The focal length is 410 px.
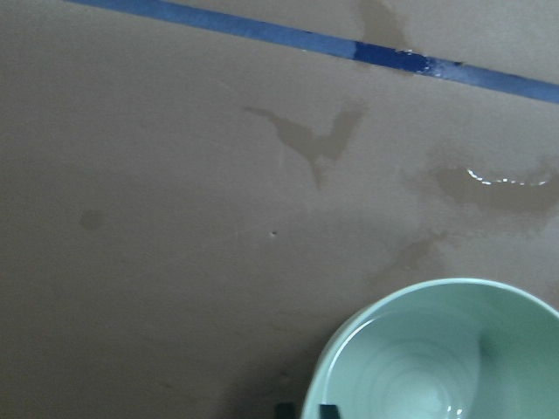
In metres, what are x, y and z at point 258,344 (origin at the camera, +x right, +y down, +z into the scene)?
(-0.009, 0.059, 0.181)

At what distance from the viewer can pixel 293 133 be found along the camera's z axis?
19.1cm

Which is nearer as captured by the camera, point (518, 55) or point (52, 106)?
point (52, 106)

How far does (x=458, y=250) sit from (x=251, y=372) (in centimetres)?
11.1

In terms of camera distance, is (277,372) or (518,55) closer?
(277,372)

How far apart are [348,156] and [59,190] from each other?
13.1 cm

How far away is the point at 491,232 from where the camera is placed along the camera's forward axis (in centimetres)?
19.4

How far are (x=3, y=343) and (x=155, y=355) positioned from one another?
64mm

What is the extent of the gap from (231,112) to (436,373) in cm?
15.1

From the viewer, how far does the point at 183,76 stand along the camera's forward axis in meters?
0.19

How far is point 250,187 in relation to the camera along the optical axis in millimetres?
187

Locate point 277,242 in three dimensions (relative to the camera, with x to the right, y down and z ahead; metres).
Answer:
(-0.001, 0.014, 0.186)

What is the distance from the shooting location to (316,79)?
0.637ft

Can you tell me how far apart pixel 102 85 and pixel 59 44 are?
27mm

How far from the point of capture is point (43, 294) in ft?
0.57

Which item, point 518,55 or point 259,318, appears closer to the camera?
point 259,318

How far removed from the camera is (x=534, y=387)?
171mm

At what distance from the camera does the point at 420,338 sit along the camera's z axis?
0.18 m

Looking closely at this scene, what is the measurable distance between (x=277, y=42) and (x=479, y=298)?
0.15 metres

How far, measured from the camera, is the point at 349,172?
0.19 meters

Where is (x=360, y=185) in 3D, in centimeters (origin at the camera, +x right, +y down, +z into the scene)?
(3.8, -1.2, 19.1)
